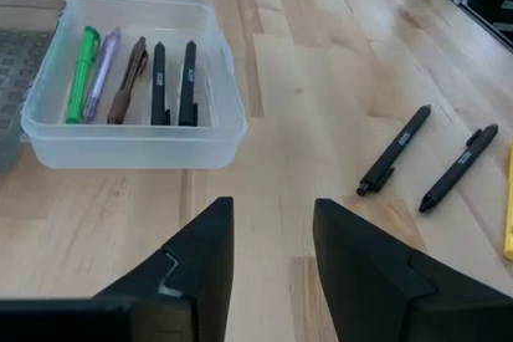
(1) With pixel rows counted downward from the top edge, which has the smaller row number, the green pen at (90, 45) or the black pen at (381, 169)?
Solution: the green pen
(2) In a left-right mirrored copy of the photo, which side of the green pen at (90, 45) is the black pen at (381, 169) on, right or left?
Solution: left
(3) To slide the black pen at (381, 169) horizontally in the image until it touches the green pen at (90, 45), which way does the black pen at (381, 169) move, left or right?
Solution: left
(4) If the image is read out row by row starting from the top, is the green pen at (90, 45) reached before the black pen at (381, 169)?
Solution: yes
